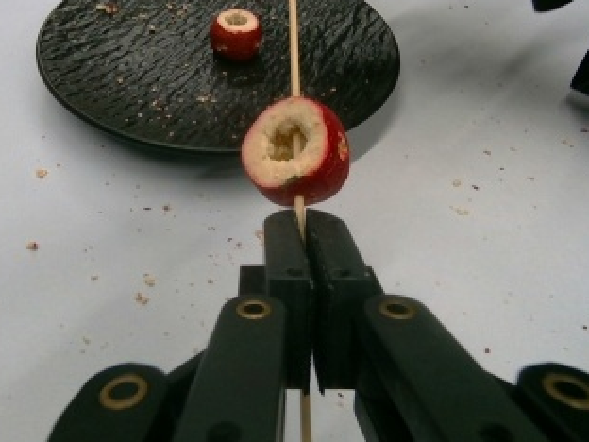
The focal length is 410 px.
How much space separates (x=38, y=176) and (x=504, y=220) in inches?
8.90

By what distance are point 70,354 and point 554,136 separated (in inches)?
10.86

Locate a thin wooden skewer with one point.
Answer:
[293,42]

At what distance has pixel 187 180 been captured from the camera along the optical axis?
7.75 inches

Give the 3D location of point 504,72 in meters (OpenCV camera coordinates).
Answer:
(0.142, -0.101, 0.291)

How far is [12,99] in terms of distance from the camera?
0.216 metres

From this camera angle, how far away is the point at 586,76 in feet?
0.890

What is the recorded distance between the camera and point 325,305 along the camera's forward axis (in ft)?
0.251

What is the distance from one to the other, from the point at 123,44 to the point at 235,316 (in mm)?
228

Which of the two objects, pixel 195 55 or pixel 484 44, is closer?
pixel 195 55

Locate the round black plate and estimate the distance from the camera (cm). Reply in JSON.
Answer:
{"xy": [142, 80], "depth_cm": 22.1}

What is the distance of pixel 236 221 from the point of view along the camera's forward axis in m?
0.186

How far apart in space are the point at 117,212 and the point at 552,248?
0.661ft

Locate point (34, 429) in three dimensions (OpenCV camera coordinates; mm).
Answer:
(-84, 68, 125)

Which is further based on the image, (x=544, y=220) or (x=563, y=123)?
(x=563, y=123)

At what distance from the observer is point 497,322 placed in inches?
6.81

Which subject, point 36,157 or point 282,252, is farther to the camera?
point 36,157

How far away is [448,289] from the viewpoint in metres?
0.179

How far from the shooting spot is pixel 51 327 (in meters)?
0.145
